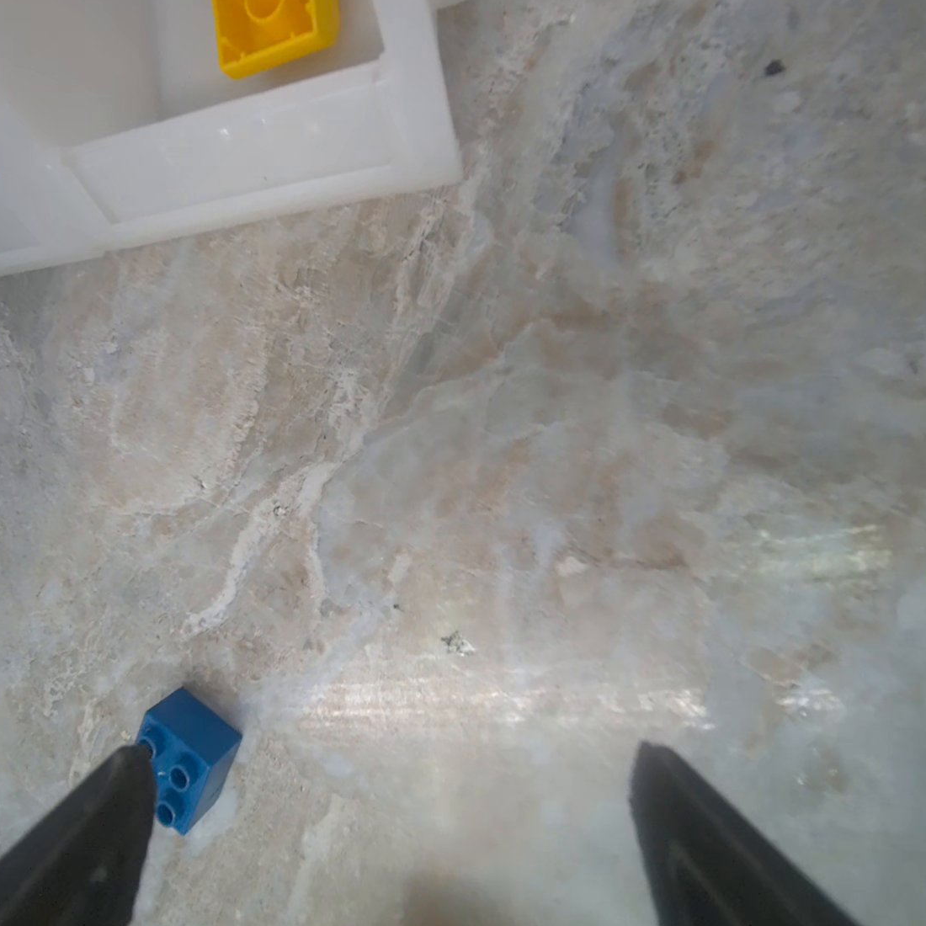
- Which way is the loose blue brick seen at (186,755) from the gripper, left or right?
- left
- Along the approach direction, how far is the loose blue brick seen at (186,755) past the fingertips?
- ~7.3 cm
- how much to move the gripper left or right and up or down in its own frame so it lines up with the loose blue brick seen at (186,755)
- left by 7.1 cm, down by 9.1 cm
